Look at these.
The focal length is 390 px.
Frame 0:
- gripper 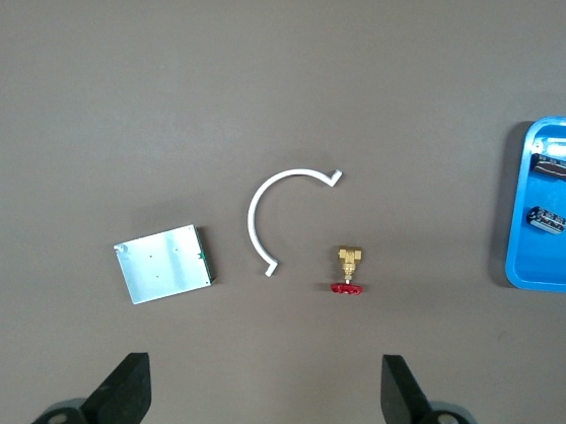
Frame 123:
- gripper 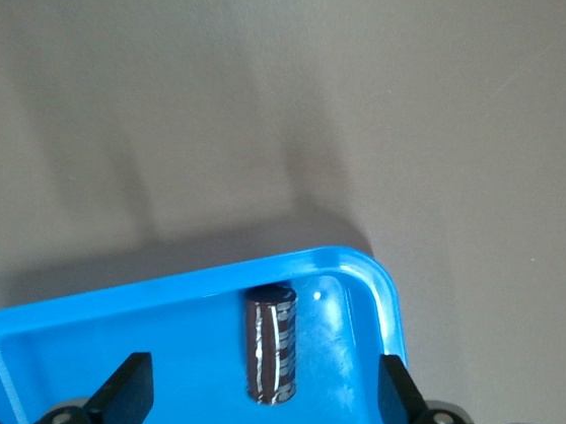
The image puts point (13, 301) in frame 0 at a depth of 662 millimeters.
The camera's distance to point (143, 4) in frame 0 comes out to 612 millimeters.
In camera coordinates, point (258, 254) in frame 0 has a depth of 640 millimeters.
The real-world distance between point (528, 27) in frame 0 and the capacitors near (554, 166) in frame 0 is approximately 214 millimeters.
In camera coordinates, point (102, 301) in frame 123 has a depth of 197 millimeters.
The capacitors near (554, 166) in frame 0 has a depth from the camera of 581 millimeters.
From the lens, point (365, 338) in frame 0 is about 646 millimeters away.
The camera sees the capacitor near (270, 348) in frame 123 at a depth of 207 millimeters.
